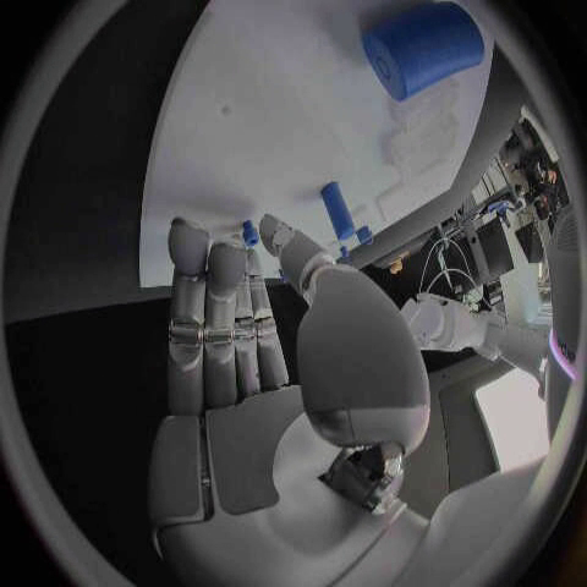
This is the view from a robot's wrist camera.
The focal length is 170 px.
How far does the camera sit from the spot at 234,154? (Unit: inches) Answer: roughly 3.1 in
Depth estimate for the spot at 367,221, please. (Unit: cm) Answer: roughly 25.2 cm
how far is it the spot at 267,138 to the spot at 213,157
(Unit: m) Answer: roughly 0.032 m
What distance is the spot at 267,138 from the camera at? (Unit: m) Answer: roughly 0.078 m
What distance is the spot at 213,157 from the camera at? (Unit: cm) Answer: roughly 7.4 cm
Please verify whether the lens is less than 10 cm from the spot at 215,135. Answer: yes
